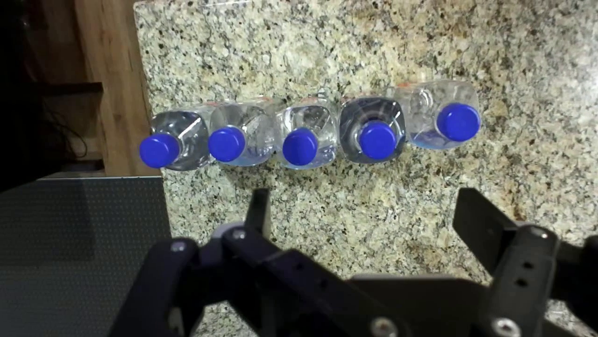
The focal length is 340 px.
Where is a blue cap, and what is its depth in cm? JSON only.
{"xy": [458, 120], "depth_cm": 27.2}
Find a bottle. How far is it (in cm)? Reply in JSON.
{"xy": [306, 123], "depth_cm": 32.6}
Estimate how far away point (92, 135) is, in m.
1.436
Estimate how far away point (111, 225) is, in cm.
154.6
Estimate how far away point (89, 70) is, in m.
1.358
